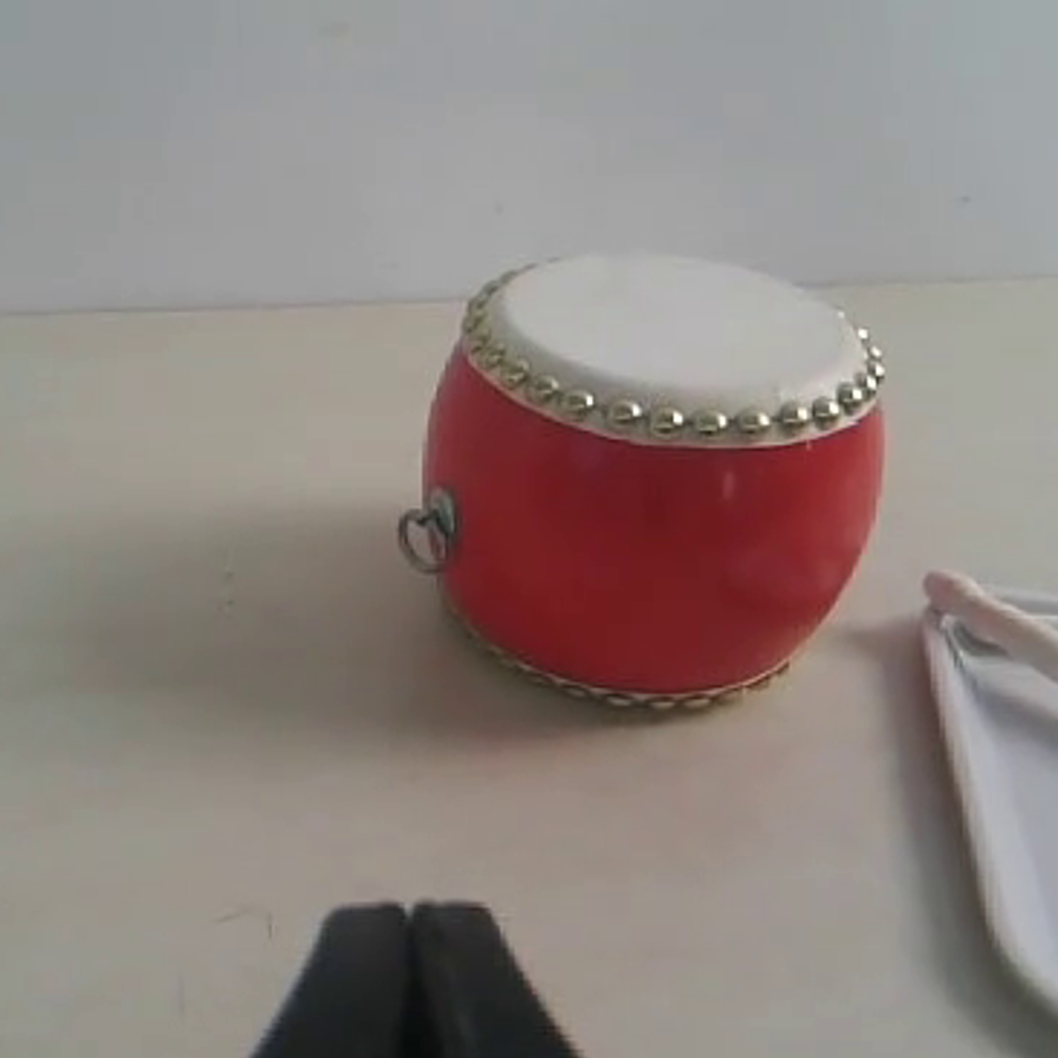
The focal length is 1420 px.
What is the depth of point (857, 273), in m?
0.732
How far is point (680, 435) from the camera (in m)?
0.373
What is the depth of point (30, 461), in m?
0.538
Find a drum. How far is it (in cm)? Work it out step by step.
Position in the image: (640, 518)
Opposite edges: (427, 419), (868, 537)
Apparent span = sqrt((868 - 427)^2 + (537 - 419)^2) = 457 px
Real span: about 13.4 cm
Depth = focal length * real span / apparent span = 1420 * 13.4 / 457 = 41.6 cm
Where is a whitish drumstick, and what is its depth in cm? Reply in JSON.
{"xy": [1056, 657], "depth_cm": 43.8}
